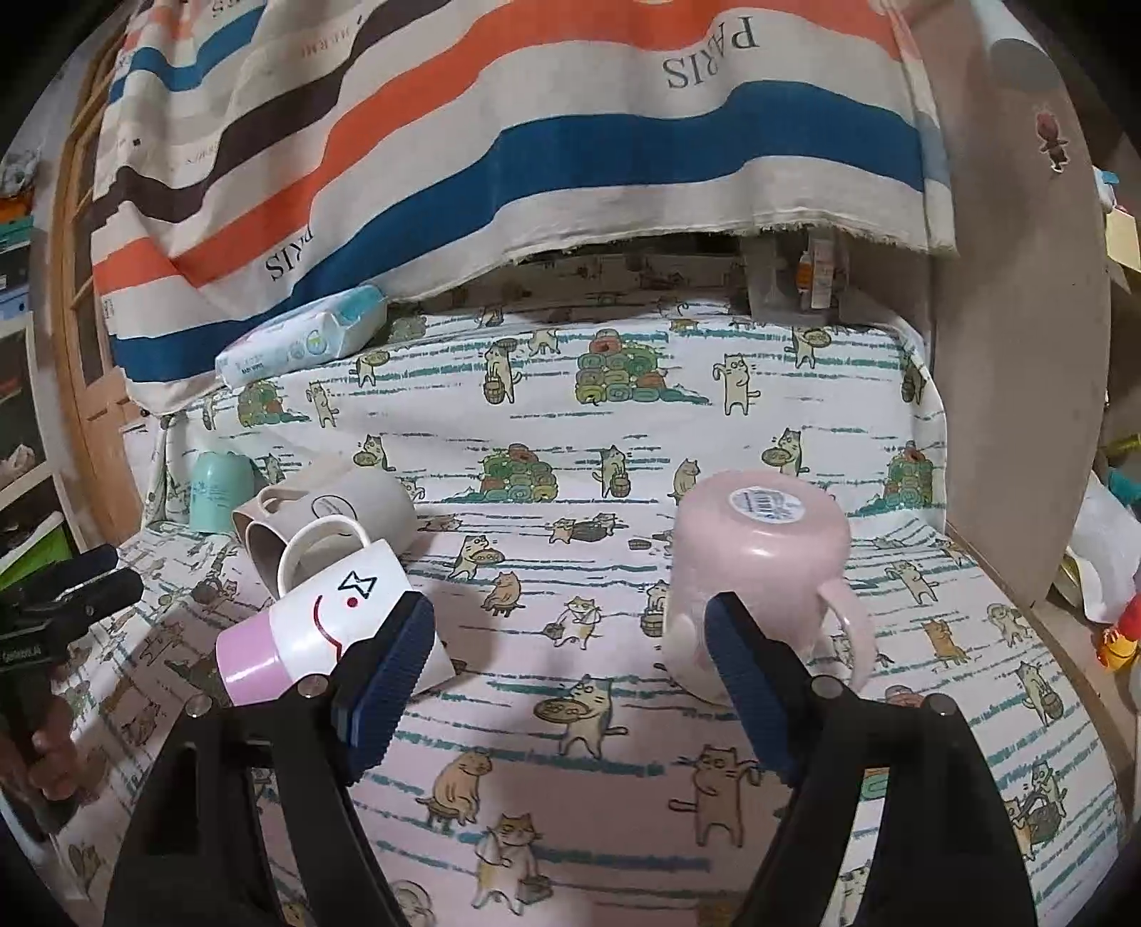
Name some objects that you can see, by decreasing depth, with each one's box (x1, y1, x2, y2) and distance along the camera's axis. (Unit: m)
- teal cup: [190, 451, 257, 533]; 0.377 m
- wet wipes pack: [215, 285, 387, 389]; 0.362 m
- white and pink mug: [216, 514, 455, 705]; 0.161 m
- pink mug: [662, 471, 877, 705]; 0.156 m

